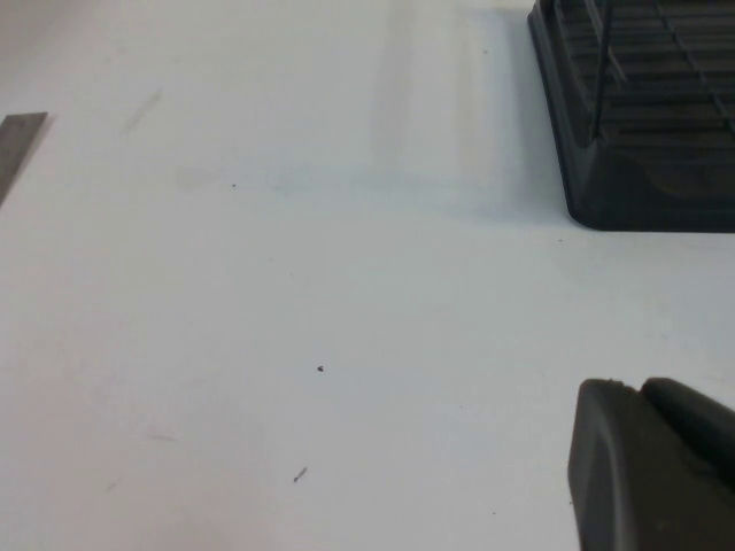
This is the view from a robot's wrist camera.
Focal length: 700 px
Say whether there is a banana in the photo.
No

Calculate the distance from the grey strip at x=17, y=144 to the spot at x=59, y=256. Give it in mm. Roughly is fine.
129

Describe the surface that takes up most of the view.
It is a smooth white surface with small dark marks and scuffs.

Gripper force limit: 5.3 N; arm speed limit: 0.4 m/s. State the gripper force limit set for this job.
5.3 N

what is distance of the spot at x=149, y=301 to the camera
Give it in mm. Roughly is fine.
356

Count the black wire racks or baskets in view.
One

